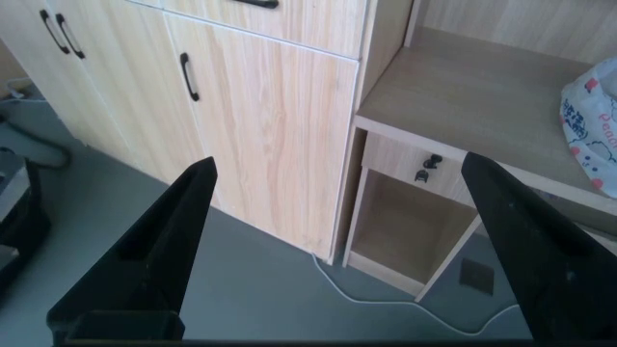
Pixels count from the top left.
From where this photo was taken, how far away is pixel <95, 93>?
From the lens, pixel <95, 93> is about 101.4 centimetres away.
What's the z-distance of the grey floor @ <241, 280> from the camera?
The z-distance from the camera to the grey floor @ <241, 280> is 106.6 centimetres.
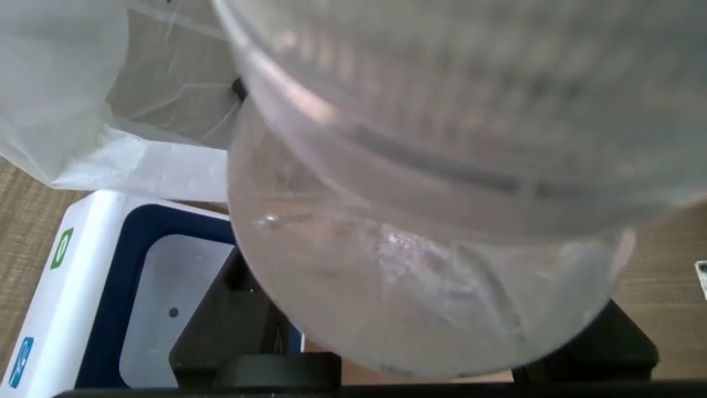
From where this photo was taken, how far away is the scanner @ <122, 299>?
From the lens, the scanner @ <122, 299> is about 17.2 centimetres away.
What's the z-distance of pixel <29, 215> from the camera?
The z-distance from the camera to pixel <29, 215> is 18.7 centimetres.
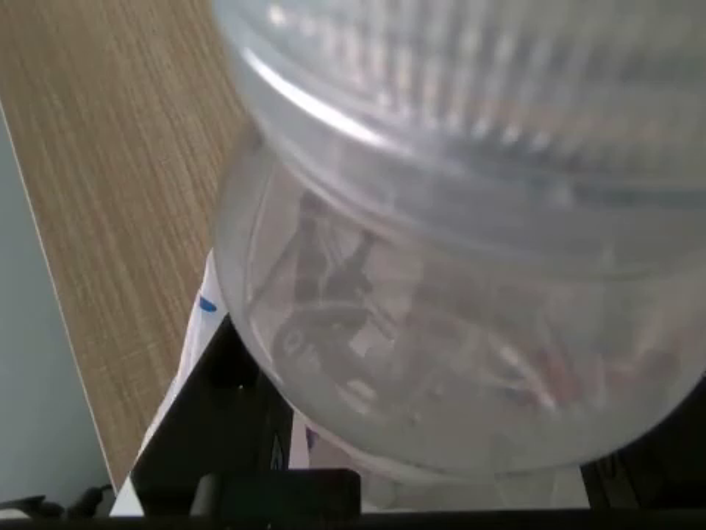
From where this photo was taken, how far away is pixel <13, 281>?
From the lens, pixel <13, 281> is about 94.1 centimetres away.
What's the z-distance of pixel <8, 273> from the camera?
The z-distance from the camera to pixel <8, 273> is 93.9 centimetres.
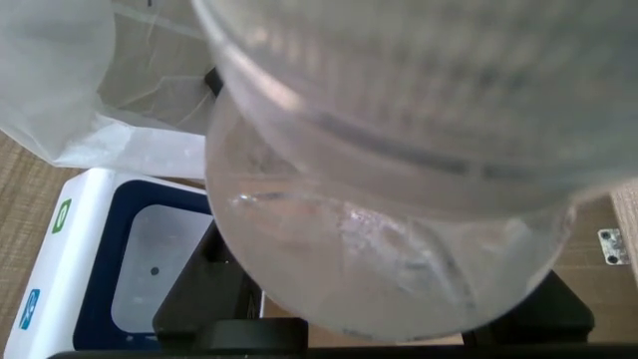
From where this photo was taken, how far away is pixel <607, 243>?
From the lens, pixel <607, 243> is about 29.3 centimetres away.
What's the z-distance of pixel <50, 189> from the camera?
The z-distance from the camera to pixel <50, 189> is 20.5 centimetres.
